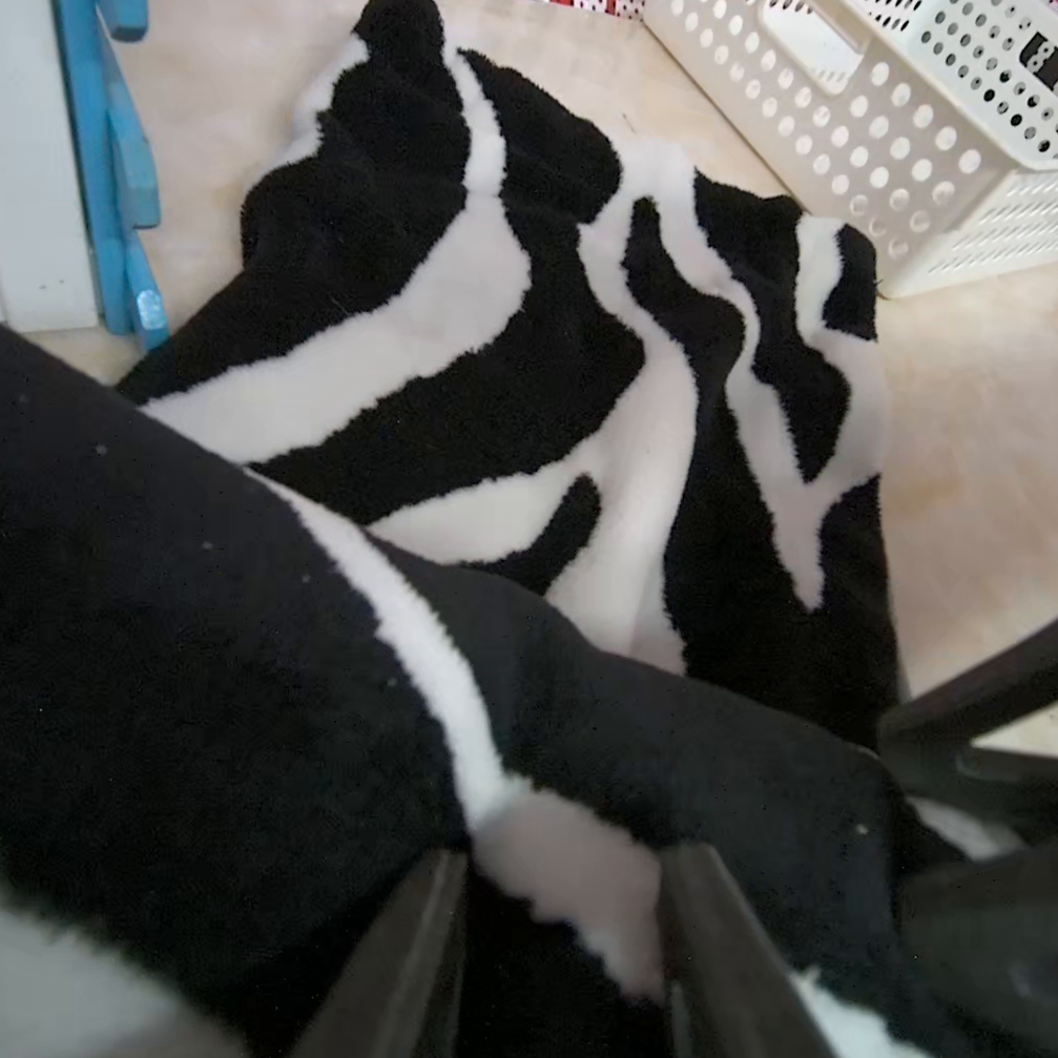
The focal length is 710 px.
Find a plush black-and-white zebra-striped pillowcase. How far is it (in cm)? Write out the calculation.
Position in the image: (495, 329)
Edges: (254, 184), (882, 531)
Span in pixels = sqrt((882 - 254)**2 + (531 - 184)**2) = 717 px
Physical span ~ 23.3 cm
Distance = focal length * physical span / span in pixels = 710 * 23.3 / 717 = 23.1 cm
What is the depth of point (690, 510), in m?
0.217
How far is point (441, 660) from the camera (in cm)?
10.4
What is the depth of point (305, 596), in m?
0.099
